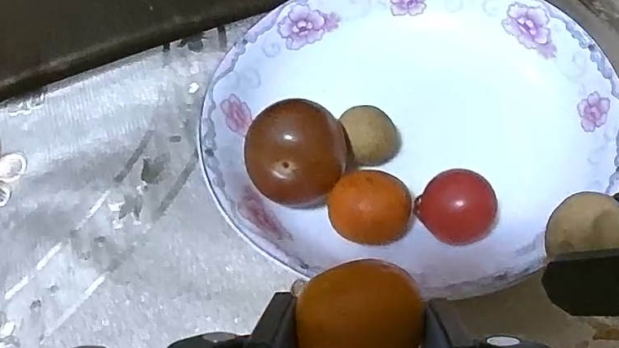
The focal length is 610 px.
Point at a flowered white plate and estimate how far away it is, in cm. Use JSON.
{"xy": [519, 59], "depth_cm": 28.7}
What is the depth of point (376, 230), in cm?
22.6
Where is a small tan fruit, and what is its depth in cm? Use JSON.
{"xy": [369, 134], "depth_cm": 24.9}
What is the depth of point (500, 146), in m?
0.265
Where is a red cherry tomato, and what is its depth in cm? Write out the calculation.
Pixel: (457, 206)
Opposite edges: (432, 180), (487, 235)
Size in pixels = √((487 − 432)² + (235 − 180)²) = 78 px
True size ≈ 3.0 cm
Depth = focal length × true size ÷ size in pixels = 610 × 3.0 ÷ 78 = 23.5 cm
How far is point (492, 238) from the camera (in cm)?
23.4
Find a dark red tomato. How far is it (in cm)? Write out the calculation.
Pixel: (294, 151)
Opposite edges: (254, 118), (334, 187)
Size in pixels = √((334 − 254)² + (187 − 118)²) = 106 px
True size ≈ 4.1 cm
Depth = focal length × true size ÷ size in pixels = 610 × 4.1 ÷ 106 = 23.6 cm
